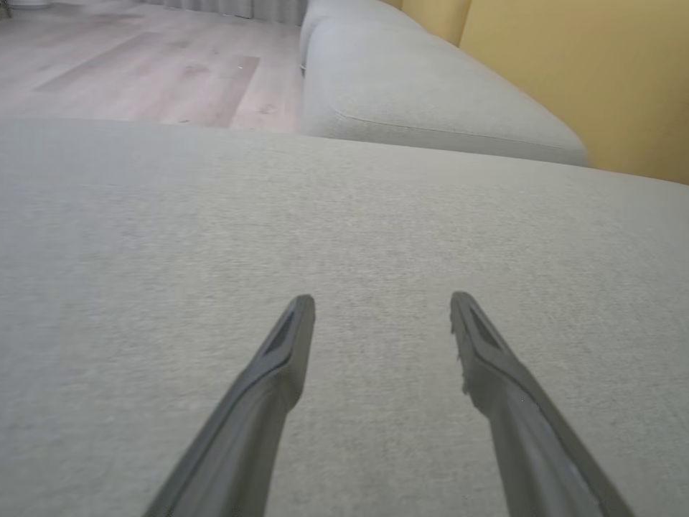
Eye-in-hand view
The distance from the camera to point (138, 329) is 181 millimetres.
Of point (664, 375) and point (210, 400), the more remote from the camera is point (664, 375).
For point (398, 112) versus point (104, 51), the deeper object is point (104, 51).
With point (562, 347) set to zero depth, point (522, 57) sits at 806 millimetres.
